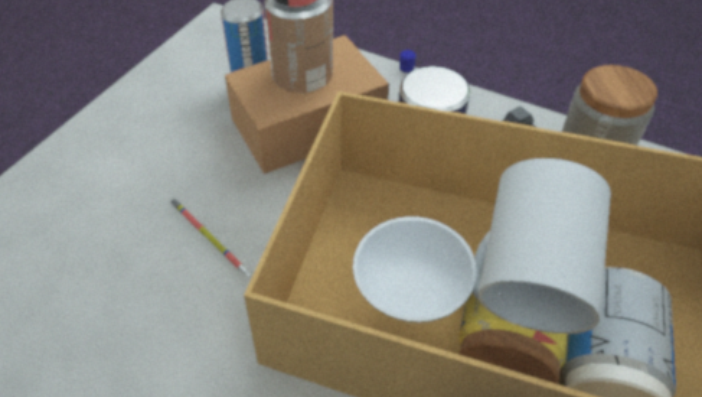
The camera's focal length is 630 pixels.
Question: Which is farther out, the bowl at pixel 414,270 or the can at pixel 244,33?
Answer: can

Question: Which is farther out, the surface at 440,132 or the jar at pixel 627,345?
Answer: surface at 440,132

Question: Which is farther out, the surface at 359,85 or the surface at 369,387?
Answer: surface at 359,85

Question: Which is farther out, the surface at 539,6 or the surface at 666,389?
Answer: surface at 539,6

Question: How far into the scene is the surface at 508,220, counting from the camera? [centimeters]
Answer: 50.5

